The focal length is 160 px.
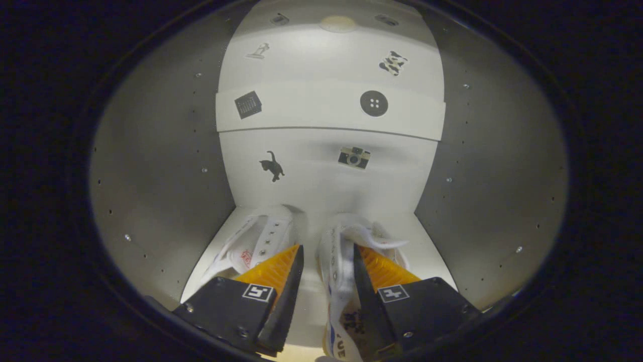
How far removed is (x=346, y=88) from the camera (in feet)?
0.570

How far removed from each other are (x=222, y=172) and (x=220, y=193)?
3.8cm

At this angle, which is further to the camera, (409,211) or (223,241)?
(409,211)

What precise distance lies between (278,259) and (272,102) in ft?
0.682

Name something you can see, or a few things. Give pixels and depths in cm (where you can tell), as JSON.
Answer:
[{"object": "shelf", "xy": [329, 112], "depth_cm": 19.0}, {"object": "shoe cabinet", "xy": [161, 165]}]

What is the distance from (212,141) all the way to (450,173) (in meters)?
0.350

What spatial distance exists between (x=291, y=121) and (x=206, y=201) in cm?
17.6

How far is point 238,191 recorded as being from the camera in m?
0.251

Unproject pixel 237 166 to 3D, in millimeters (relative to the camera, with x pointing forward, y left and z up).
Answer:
(228, 140, 29)

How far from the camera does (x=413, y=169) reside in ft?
0.751

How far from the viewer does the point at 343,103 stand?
0.184 meters

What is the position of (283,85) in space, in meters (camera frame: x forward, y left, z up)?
(0.171, 0.056, 0.147)

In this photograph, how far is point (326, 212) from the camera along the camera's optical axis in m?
0.266

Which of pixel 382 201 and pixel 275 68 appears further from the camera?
pixel 382 201

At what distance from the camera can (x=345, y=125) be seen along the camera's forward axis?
199mm

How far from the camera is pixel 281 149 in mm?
215

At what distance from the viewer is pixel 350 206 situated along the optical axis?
26.2cm

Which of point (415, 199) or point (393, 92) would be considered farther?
point (415, 199)
